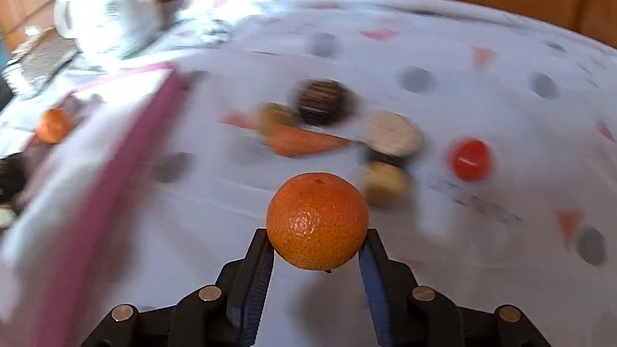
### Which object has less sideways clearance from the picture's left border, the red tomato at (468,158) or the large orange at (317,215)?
the large orange

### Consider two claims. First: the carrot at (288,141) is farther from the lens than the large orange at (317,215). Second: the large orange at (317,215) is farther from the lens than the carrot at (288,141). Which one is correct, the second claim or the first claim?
the first claim

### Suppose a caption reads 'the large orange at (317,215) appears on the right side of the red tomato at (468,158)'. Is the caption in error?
yes

